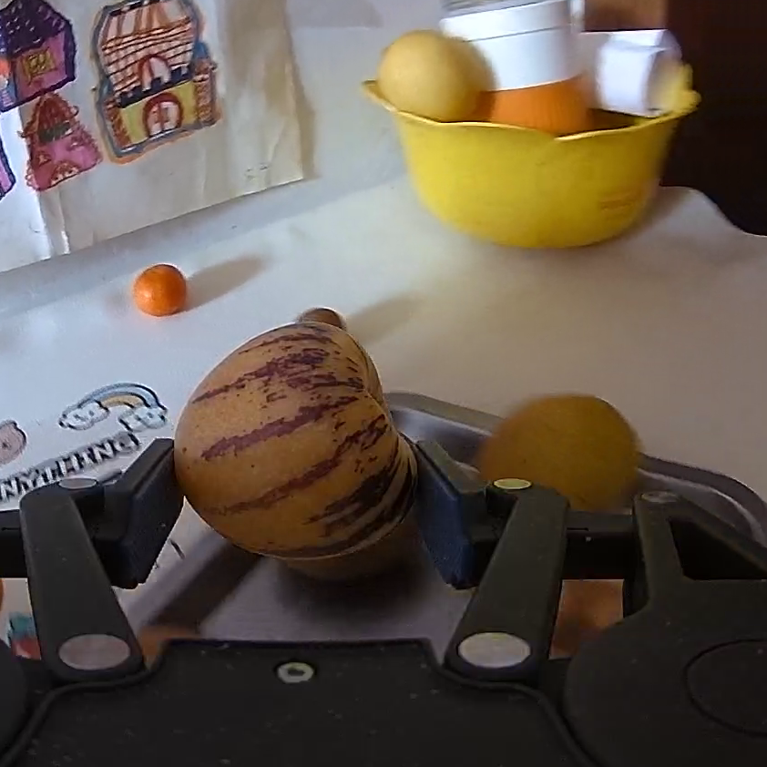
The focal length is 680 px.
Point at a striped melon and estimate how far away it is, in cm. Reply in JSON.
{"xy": [295, 459], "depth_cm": 11.8}
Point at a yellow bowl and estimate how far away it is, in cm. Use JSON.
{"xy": [503, 184], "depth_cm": 36.6}
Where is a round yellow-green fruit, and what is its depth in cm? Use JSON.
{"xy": [573, 446], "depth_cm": 20.8}
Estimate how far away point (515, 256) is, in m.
0.408
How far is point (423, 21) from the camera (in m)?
0.480
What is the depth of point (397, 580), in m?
0.233
